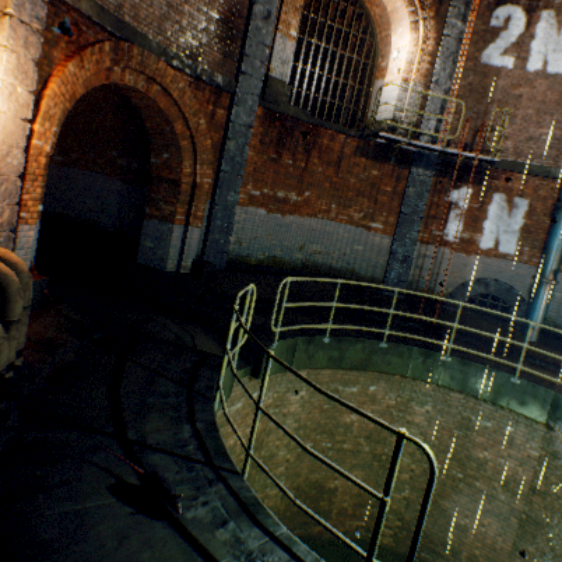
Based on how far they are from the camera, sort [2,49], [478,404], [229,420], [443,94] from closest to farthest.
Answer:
[229,420]
[2,49]
[478,404]
[443,94]

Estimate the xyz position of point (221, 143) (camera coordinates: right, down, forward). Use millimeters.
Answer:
(-1372, -3262, 10446)

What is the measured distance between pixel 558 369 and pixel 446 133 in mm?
6438

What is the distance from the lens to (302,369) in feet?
31.5

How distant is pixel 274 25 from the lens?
10435mm

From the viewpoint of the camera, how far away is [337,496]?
10.8 m

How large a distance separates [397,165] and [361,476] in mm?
8223

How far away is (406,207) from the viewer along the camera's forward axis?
12516 millimetres

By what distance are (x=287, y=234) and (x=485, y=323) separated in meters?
6.10

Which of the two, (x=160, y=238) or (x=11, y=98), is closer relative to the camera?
(x=11, y=98)

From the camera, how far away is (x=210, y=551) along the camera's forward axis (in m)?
3.43

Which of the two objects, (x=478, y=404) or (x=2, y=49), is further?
(x=478, y=404)

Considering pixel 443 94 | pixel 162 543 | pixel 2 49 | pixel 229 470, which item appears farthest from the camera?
pixel 443 94

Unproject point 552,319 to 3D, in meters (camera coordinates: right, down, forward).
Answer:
(7.36, 1.02, 11.71)

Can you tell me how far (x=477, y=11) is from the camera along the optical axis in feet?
38.1

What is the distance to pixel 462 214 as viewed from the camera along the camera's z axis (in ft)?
37.1

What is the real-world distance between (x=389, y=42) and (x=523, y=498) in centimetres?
1317

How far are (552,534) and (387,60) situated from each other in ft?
43.9

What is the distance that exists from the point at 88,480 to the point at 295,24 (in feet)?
35.3

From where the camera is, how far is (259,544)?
357cm

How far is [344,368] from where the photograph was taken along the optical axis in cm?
1014

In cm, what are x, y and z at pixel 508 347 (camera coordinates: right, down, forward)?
(583, 168, 1121)
